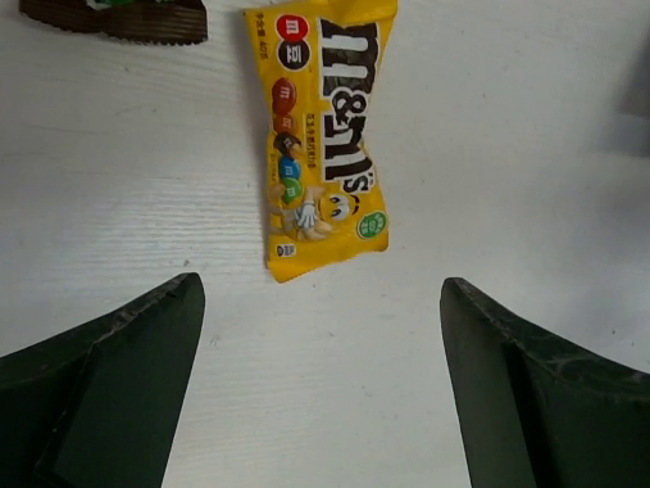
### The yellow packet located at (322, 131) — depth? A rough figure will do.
Roughly 21 centimetres from the viewpoint.

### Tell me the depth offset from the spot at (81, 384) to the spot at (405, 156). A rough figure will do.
Estimated 18 centimetres.

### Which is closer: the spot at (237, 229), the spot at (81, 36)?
The spot at (81, 36), I think.

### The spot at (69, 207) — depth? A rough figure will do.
That's 21 centimetres.

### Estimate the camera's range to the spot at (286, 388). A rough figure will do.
That's 29 centimetres.

